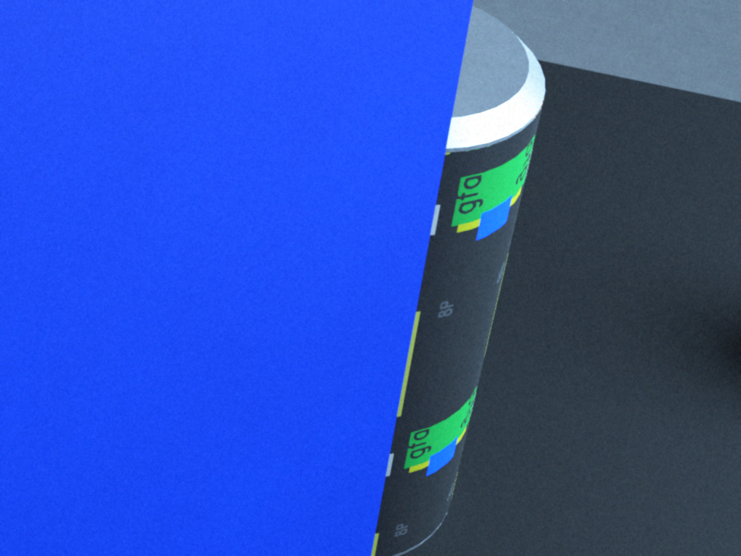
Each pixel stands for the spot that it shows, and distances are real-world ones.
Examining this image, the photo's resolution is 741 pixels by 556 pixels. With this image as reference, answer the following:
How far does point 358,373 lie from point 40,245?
9.2 centimetres

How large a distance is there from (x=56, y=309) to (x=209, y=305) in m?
0.031

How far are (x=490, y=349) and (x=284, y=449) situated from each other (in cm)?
19.0

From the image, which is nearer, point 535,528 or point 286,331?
point 286,331

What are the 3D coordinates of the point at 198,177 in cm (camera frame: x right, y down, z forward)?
(-2.2, -1.3, 19.4)

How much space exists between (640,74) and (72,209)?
1.651 metres

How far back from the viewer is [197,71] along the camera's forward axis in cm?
18.2

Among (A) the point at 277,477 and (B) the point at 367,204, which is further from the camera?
(A) the point at 277,477

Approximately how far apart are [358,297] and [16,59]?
0.097 m

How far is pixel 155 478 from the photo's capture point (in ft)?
0.742

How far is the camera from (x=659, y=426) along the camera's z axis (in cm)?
42.2

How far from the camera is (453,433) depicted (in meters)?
0.354

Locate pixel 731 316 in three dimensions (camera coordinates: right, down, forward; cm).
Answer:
(10.9, 1.2, 46.0)

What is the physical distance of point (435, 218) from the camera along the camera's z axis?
0.981 feet

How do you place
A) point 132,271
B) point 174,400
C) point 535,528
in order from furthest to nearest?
point 535,528
point 174,400
point 132,271

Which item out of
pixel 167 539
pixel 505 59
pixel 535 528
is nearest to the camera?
pixel 167 539

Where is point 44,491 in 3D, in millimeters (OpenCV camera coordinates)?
(-44, 29, 205)

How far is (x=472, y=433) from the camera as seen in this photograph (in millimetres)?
412

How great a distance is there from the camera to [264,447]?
0.812 ft

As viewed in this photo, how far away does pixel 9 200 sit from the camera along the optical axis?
169mm

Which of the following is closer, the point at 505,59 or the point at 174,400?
the point at 174,400

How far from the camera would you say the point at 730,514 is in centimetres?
40.1

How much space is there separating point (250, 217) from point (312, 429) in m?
0.060
